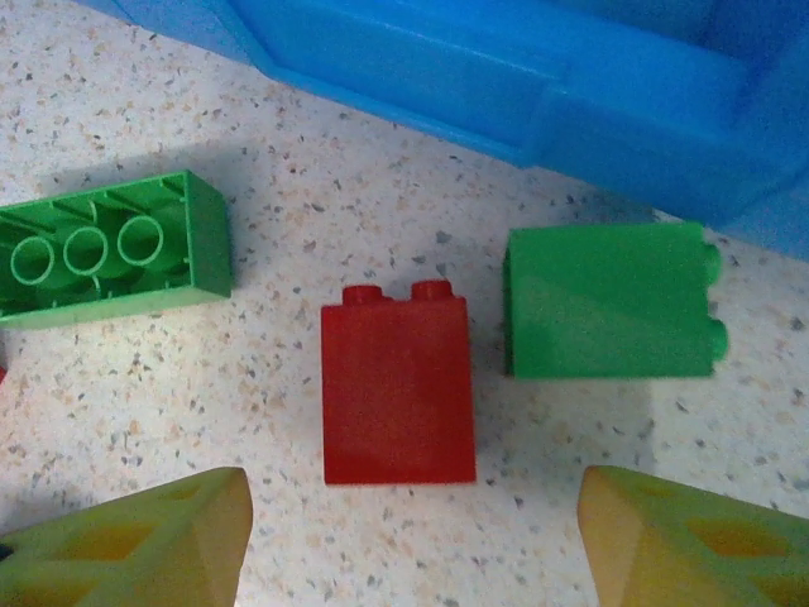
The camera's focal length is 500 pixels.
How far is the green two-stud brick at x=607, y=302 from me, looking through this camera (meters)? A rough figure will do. About 0.10 meters
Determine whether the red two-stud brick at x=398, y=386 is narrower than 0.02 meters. Nope
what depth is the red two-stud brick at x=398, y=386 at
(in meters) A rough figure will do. About 0.10 meters
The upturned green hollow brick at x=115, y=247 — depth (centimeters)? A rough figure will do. About 13 centimeters
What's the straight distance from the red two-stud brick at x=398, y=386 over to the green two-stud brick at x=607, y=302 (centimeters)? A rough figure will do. About 5 centimeters
